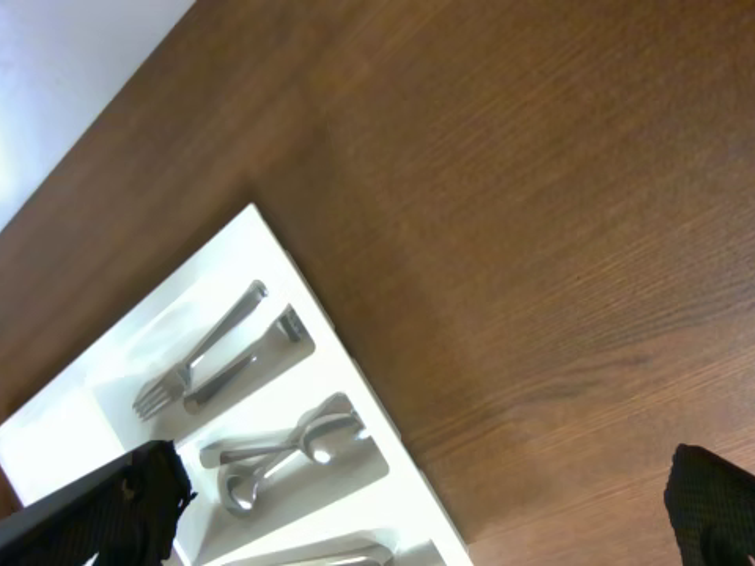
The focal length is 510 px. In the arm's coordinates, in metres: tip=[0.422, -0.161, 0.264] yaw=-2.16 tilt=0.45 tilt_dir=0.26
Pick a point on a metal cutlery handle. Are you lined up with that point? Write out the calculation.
Metal cutlery handle: at (257, 293)
Going straight down, the gripper lands at: (560, 283)
Gap right in the picture: about -0.245 m
Gap up in the picture: about -0.020 m
Picture right, in the arm's axes = (cos(yaw), sin(yaw)) = (cos(-2.16), sin(-2.16)) = (-0.556, -0.831)
Picture up, in the arm's axes = (-sin(yaw), cos(yaw)) = (0.831, -0.556)
Move = gap right * picture right + gap up * picture up = -0.245 * (-0.556, -0.831) + (-0.020) * (0.831, -0.556) = (0.120, 0.215) m
Target = tip + move = (0.422, -0.161) + (0.120, 0.215) = (0.542, 0.054) m
Distance to move = sqrt(0.120^2 + 0.215^2) = 0.246 m
Lined up (within 0.02 m)? 0.246 >= 0.02, so no
